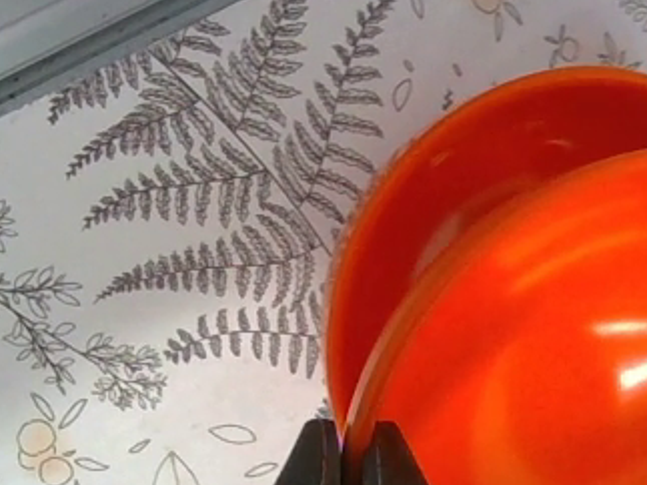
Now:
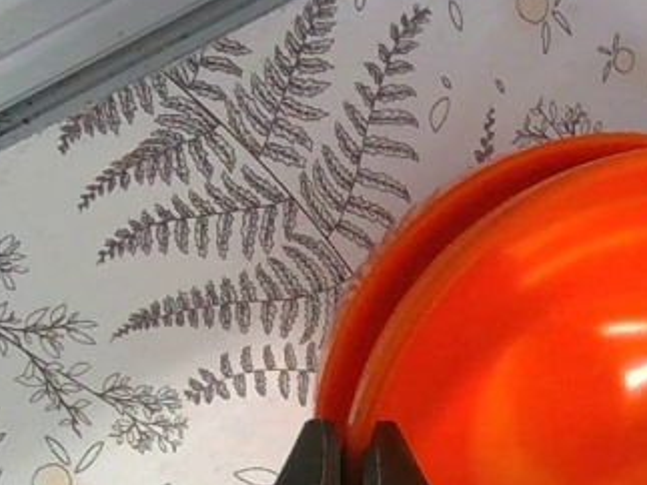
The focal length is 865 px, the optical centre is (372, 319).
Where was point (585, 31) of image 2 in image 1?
[534, 21]
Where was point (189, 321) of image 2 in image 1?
[169, 285]
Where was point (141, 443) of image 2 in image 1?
[122, 401]
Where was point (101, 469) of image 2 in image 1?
[83, 425]
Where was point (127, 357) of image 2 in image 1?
[110, 318]
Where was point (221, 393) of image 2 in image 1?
[198, 353]
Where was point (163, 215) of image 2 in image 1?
[145, 184]
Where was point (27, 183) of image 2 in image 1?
[17, 151]
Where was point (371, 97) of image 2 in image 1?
[339, 77]
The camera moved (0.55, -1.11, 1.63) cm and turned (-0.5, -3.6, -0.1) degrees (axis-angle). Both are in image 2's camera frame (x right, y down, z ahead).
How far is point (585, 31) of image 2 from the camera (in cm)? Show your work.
Same point in image 1: (534, 21)
Lens distortion: small
Without the rotation = (534, 21) rotated by (0.5, 3.6, 0.1) degrees = (592, 9)
Shift in y = 9 - 31 = -22 px
Pixels from centre = 9 - 319 = -310 px
Depth = (focal length × move down - pixels from centre × move ahead) / shift = (865 × (-1.11) - (-310) × 1.63) / (-22) = (-960.15 - (-505.3)) / (-22) = -454.85 / (-22) = 20.7 cm
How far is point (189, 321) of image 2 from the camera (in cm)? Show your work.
Same point in image 1: (169, 285)
Lens distortion: small
Without the rotation = (169, 285) rotated by (0.5, 3.6, 0.1) degrees = (226, 278)
Shift in y = 278 - 321 = -43 px
Pixels from centre = 278 - 319 = -41 px
Depth = (focal length × move down - pixels from centre × move ahead) / shift = (865 × (-1.11) - (-41) × 1.63) / (-43) = (-960.15 - (-66.83)) / (-43) = -893.32 / (-43) = 20.8 cm
